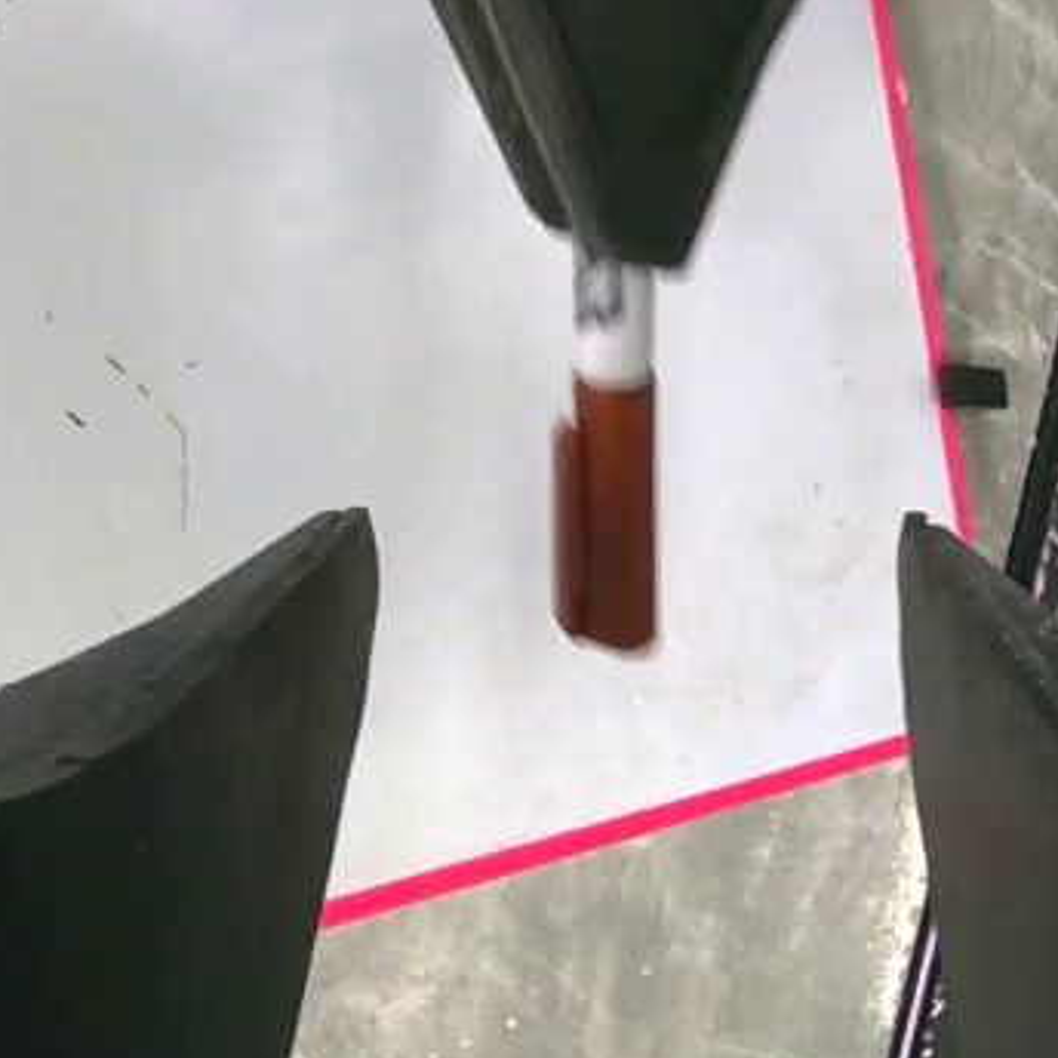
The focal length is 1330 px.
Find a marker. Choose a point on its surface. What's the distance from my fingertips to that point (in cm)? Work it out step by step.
Where the fingertips would meet: pixel (637, 549), depth ≈ 14.9 cm
Marker: pixel (610, 432), depth ≈ 16.8 cm
Ahead = object depth − fingertip depth = 16.8 − 14.9 = 1.9 cm
Right of the fingertips ≈ -0.4 cm
Down from the fingertips ≈ -1.2 cm
Total distance = √(ahead² + right² + down²) = √(1.9² + (-0.4)² + (-1.2)²) = 2.3 cm
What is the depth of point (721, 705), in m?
0.343
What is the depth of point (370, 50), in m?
0.314
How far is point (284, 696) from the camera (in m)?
0.116
